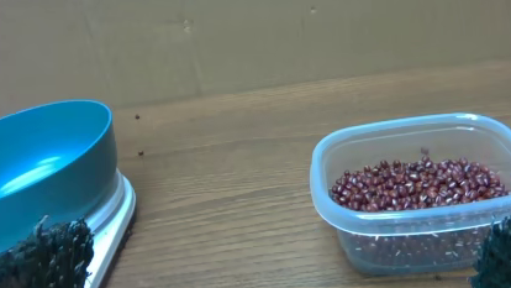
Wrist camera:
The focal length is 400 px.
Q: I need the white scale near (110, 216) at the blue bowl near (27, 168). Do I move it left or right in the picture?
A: Left.
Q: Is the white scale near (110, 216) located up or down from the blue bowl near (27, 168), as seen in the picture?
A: Down.
